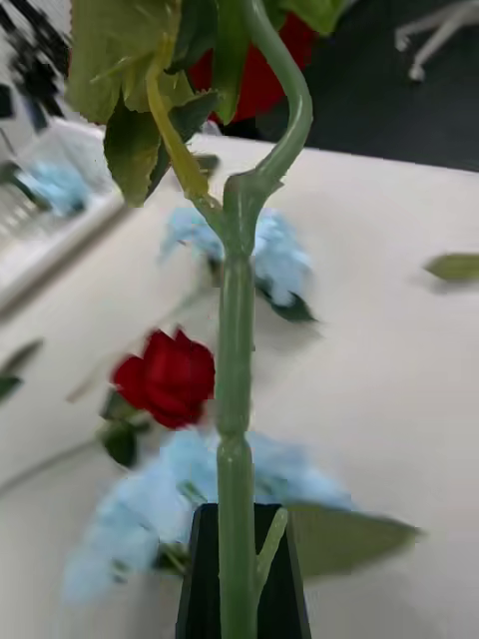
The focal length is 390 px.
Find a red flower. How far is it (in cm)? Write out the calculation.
Position in the image: (175, 382)
Opposite edges: (146, 410), (193, 341)
Size in the image = sqrt((193 - 146)**2 + (410 - 341)**2) = 83 px
True size ~ 7.2 cm
Depth = focal length * true size / size in the image = 390 * 7.2 / 83 = 33.8 cm
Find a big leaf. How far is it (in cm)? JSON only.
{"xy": [321, 540], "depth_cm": 24.3}
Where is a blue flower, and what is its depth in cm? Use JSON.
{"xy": [278, 258], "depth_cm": 37.5}
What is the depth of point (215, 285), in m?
0.46
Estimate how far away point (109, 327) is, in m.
0.50
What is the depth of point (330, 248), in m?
0.42
